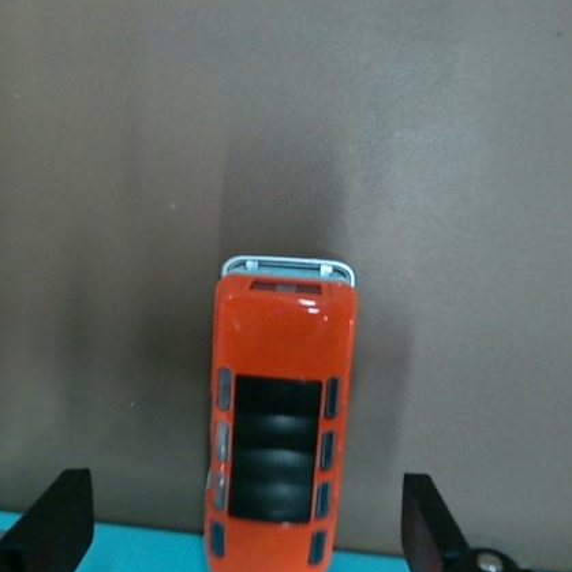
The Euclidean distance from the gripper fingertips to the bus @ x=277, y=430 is 0.019 m.
